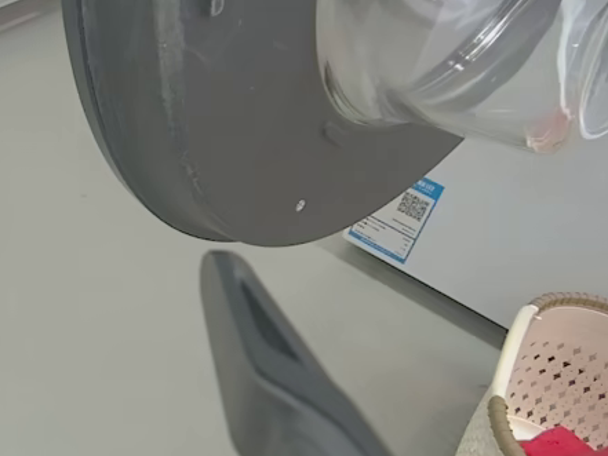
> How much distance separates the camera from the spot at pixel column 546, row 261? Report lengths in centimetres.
70.2 cm
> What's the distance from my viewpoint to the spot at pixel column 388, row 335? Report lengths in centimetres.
72.4 cm
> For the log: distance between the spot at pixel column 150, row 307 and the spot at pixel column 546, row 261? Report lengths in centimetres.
35.7 cm
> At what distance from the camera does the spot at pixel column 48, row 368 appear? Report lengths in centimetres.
57.1 cm
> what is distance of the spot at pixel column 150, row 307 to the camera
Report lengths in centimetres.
65.9 cm
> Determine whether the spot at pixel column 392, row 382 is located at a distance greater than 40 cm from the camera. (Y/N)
Y
